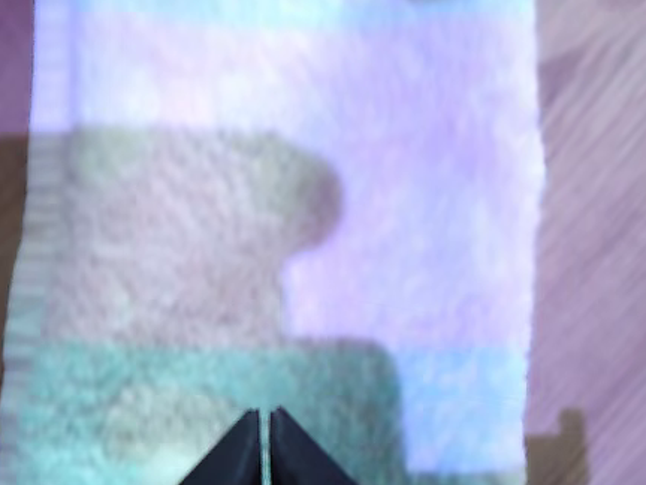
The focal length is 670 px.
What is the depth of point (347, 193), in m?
0.161
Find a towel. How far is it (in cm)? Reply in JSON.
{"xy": [277, 214], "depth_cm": 16.0}
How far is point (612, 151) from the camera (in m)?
0.179
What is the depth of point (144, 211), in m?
0.157
